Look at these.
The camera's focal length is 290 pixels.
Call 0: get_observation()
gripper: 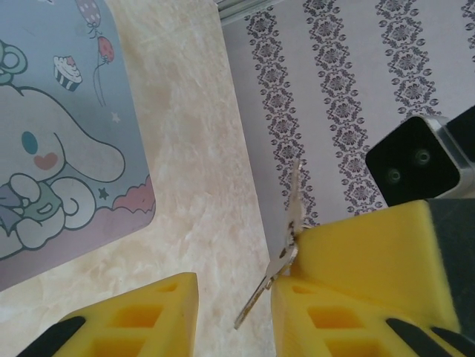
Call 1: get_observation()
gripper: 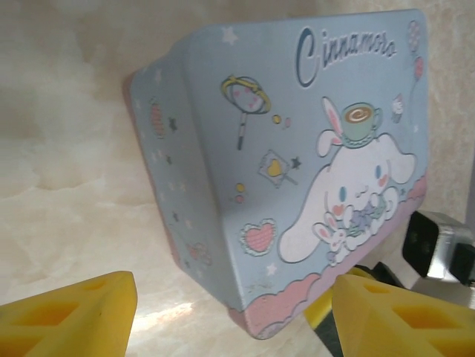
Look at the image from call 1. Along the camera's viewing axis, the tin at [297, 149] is 4.8 inches out.
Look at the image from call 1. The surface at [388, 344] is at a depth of 2.5 inches.
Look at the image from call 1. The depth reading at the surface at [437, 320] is 2.7 inches.
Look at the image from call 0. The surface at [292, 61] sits 25.6 inches from the camera.
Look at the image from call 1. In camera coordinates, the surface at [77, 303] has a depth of 2.8 inches.
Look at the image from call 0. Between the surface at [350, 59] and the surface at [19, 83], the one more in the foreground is the surface at [19, 83].
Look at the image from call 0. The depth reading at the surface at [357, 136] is 24.1 inches.
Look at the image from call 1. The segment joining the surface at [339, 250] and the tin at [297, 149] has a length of 2.5 inches.
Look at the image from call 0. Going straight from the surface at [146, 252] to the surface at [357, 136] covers 20.2 inches.
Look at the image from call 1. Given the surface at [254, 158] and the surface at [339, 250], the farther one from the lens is the surface at [339, 250].
